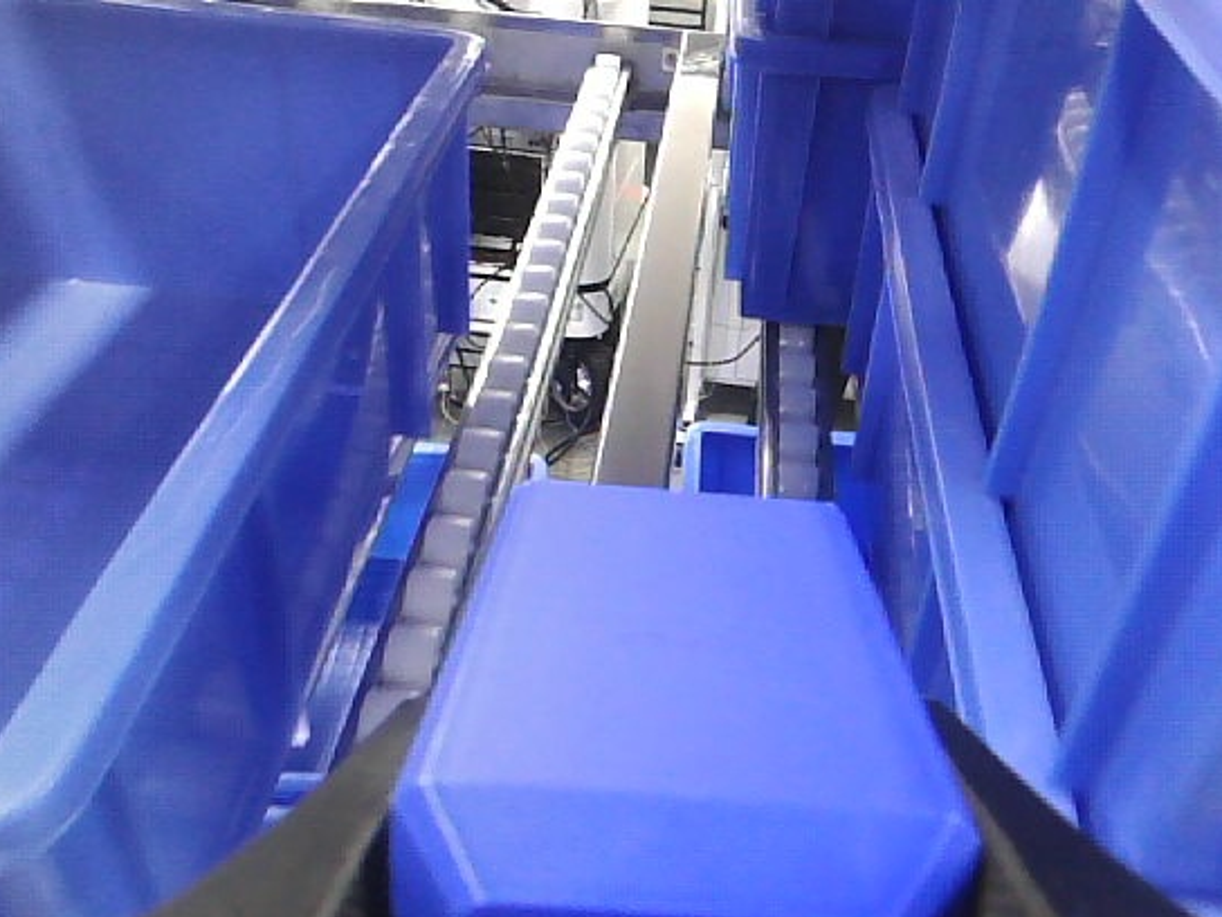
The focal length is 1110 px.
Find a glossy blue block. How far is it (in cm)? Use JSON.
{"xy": [684, 814], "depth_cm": 8.7}
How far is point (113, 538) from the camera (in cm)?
50.3
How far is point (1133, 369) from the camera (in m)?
0.24
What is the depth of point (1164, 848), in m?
0.22
